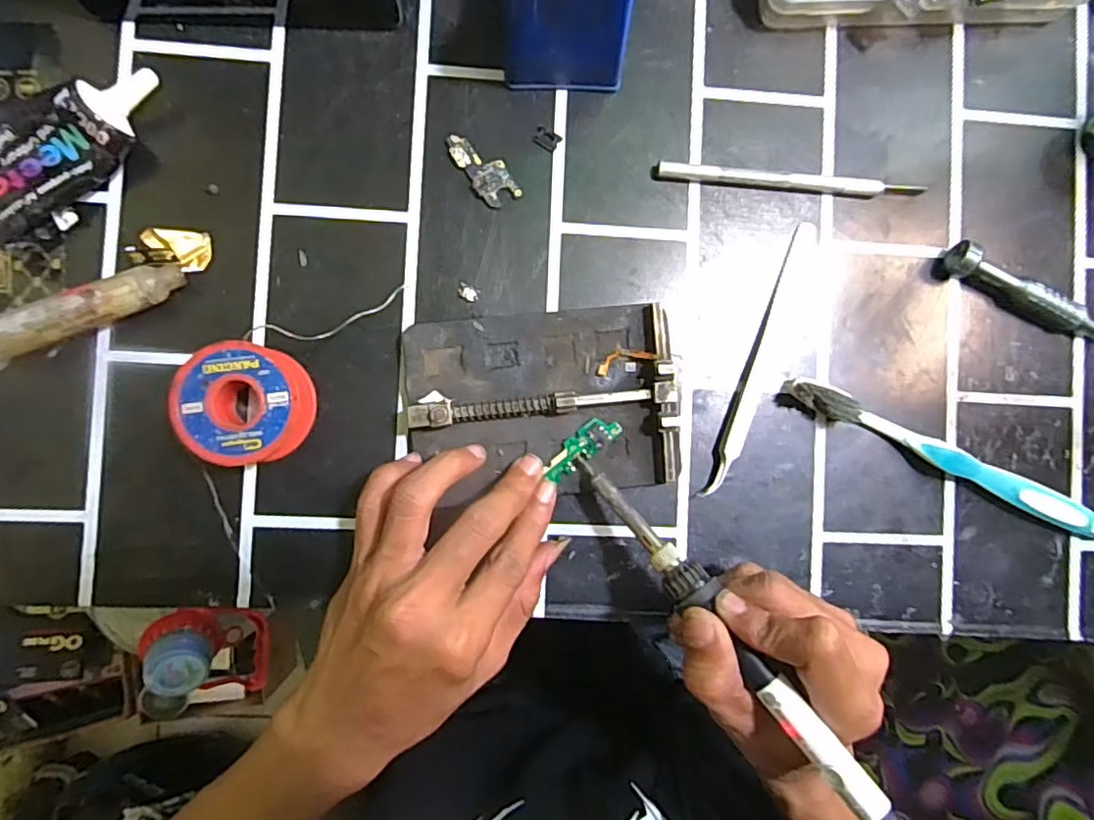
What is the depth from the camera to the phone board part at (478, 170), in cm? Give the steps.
Opposite edges: (449, 134), (501, 206)
Actual span across the line of sight ≈ 4.4 cm
Span in the image = sqrt((501 - 449)^2 + (206 - 134)^2) = 89 px
Focal length ≈ 620 px
Depth = focal length * actual span / span in the image = 620 * 4.4 / 89 = 30.7 cm
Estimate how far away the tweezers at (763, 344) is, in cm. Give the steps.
Opposite edges: (814, 224), (715, 491)
Actual span across the line of sight ≈ 14.4 cm
Span in the image = sqrt((814 - 715)^2 + (491 - 224)^2) = 285 px
Depth = focal length * actual span / span in the image = 620 * 14.4 / 285 = 31.3 cm
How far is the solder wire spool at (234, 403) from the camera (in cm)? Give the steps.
Opposite edges: (167, 403), (317, 403)
Actual span across the line of sight ≈ 6.9 cm
Span in the image = 317 - 167 = 150 px
Depth = focal length * actual span / span in the image = 620 * 6.9 / 150 = 28.5 cm
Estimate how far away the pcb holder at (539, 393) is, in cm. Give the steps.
Opposite edges: (403, 418), (679, 388)
Actual span across the line of sight ≈ 13.3 cm
Span in the image = sqrt((679 - 403)^2 + (418 - 388)^2) = 278 px
Depth = focal length * actual span / span in the image = 620 * 13.3 / 278 = 29.7 cm
